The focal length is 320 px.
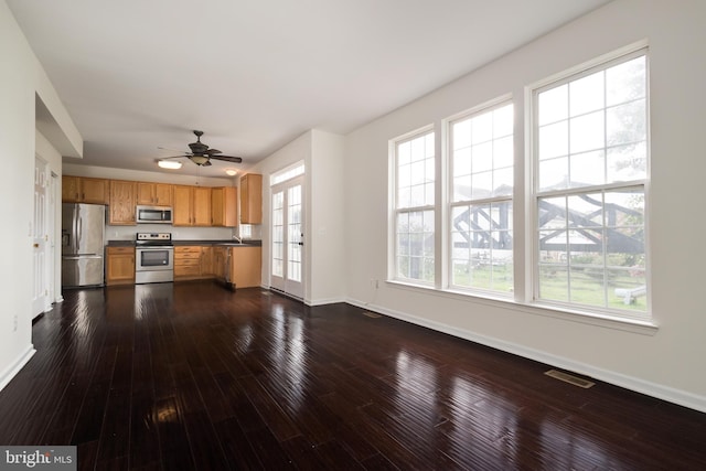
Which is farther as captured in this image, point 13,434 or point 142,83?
point 142,83

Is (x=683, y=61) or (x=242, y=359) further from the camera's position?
(x=242, y=359)

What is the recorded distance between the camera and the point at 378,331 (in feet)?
12.2

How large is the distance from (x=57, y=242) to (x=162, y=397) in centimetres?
496

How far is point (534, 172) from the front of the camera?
9.66ft

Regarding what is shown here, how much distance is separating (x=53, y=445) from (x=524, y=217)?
3.58 metres

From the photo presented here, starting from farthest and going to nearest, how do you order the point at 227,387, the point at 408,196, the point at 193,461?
the point at 408,196 > the point at 227,387 > the point at 193,461

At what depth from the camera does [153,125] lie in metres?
4.81

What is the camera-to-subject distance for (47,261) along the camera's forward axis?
487 centimetres

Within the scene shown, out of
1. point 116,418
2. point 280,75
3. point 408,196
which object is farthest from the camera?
point 408,196

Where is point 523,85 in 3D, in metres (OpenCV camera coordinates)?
(1.56, -1.37, 2.96)

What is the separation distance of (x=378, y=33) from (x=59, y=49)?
9.40 feet

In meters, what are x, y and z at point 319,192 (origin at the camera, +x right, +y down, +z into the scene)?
(-0.54, -0.69, 5.14)

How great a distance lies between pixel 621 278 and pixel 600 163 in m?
0.90

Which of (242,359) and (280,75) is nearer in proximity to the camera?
(242,359)

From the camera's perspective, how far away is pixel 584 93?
2.66 metres

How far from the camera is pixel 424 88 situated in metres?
3.74

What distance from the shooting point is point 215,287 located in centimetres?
703

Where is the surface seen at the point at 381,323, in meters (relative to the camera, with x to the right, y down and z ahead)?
(0.35, 1.11, 4.05)

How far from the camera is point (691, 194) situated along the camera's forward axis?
2062mm

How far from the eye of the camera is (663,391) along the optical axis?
7.02ft

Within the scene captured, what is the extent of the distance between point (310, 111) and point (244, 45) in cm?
155

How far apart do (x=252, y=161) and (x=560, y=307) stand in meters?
6.37
